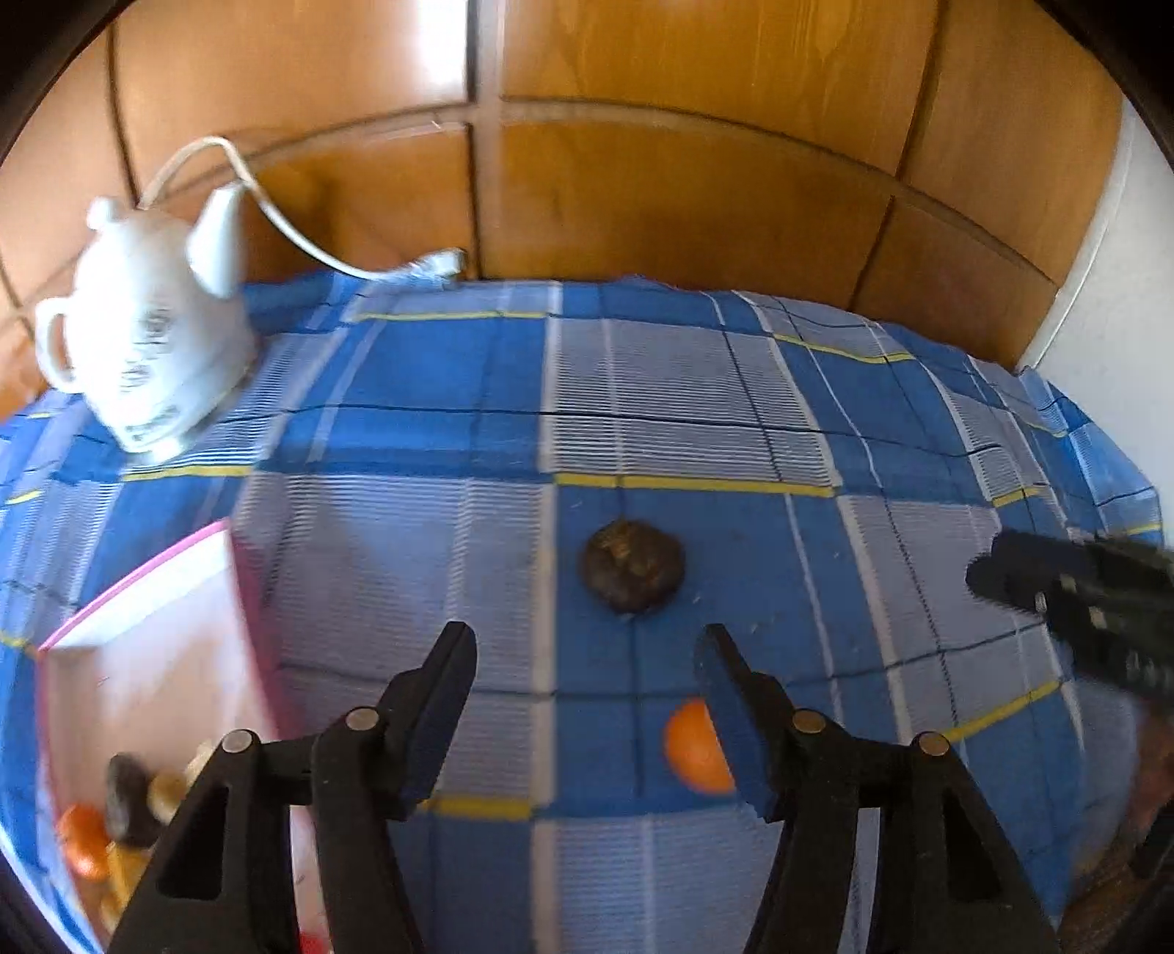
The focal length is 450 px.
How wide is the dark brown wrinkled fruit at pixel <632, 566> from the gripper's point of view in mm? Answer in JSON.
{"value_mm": 44}

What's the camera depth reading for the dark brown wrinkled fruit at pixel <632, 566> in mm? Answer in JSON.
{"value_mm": 184}

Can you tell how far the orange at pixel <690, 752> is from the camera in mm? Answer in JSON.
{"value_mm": 135}

